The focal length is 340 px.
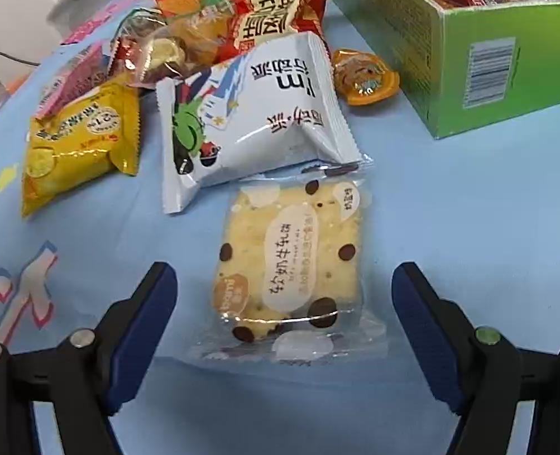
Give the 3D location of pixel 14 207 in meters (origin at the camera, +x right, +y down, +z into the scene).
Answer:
(-0.224, -0.007, 0.227)

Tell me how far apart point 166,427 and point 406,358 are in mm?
97

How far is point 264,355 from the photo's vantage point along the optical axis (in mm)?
123

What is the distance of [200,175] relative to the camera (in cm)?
15.8

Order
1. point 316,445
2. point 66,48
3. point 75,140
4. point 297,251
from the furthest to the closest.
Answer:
point 66,48 > point 75,140 > point 297,251 > point 316,445

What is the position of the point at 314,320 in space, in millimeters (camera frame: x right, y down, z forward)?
(12, 33, 119)

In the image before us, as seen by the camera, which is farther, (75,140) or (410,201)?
(75,140)

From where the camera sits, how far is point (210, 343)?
0.438ft

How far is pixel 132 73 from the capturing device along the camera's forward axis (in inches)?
8.15

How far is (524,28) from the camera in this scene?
101 millimetres

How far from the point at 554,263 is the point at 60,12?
87.6 cm

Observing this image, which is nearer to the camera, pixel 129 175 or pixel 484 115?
pixel 484 115

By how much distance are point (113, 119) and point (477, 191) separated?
0.21m

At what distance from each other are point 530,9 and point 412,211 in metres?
0.11

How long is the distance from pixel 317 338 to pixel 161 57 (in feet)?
0.65

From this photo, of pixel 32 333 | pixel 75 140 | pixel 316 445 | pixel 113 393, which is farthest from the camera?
pixel 75 140

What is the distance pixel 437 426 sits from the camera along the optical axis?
3.78 inches

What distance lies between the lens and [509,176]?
0.13 meters

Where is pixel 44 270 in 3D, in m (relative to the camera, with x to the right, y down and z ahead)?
(-0.148, 0.033, 0.180)

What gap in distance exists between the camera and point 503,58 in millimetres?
115

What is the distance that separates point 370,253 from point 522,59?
0.12m

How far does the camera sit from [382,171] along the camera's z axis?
155mm

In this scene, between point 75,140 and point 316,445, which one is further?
point 75,140
